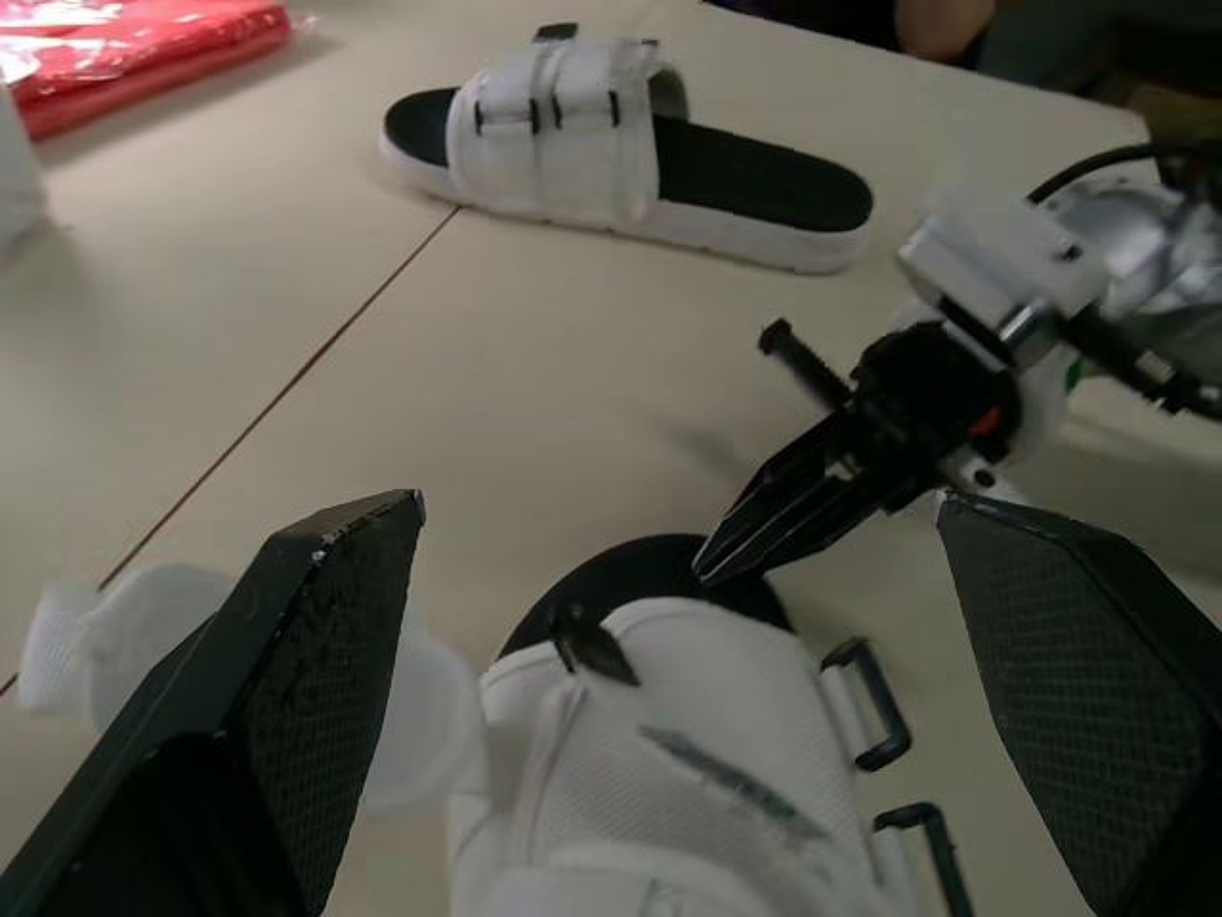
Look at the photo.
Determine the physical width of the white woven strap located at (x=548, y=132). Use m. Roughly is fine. I'd put it at 0.09 meters.
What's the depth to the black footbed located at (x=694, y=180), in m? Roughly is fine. It's about 0.35 meters away.
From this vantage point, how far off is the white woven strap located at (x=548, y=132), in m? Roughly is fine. 0.33 meters, roughly.
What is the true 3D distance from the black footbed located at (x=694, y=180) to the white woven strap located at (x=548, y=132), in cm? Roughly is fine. It's about 7 centimeters.
